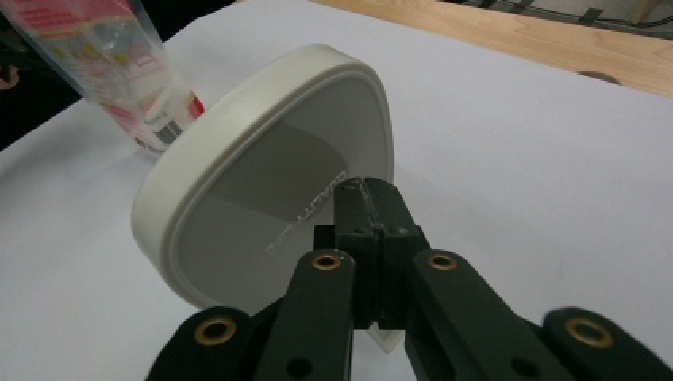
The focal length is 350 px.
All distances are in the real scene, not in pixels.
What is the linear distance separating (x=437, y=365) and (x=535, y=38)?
0.383 meters

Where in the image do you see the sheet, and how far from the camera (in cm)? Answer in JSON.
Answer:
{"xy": [516, 159], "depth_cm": 25.1}

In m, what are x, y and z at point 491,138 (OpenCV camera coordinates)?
(0.121, -0.040, 0.267)

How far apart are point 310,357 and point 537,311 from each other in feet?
0.622

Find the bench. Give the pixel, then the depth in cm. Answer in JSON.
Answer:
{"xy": [507, 40], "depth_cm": 35.6}

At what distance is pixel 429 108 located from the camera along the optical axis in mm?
303

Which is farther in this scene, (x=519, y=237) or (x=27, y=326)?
(x=27, y=326)

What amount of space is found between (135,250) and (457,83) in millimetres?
323

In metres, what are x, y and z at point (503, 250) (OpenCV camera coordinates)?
(0.106, 0.038, 0.217)

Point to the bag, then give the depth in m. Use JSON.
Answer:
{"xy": [119, 64], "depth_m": 0.260}

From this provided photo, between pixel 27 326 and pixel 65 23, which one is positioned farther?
pixel 27 326

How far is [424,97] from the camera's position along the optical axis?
313 mm

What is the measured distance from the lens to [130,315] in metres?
0.264

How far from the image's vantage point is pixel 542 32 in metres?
0.348

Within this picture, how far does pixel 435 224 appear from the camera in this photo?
239mm

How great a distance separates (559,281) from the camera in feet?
0.648

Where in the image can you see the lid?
[262, 207]

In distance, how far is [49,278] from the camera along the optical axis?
311 millimetres

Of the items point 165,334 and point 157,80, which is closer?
point 165,334

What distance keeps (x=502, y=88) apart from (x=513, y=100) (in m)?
0.018

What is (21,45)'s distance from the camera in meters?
0.303
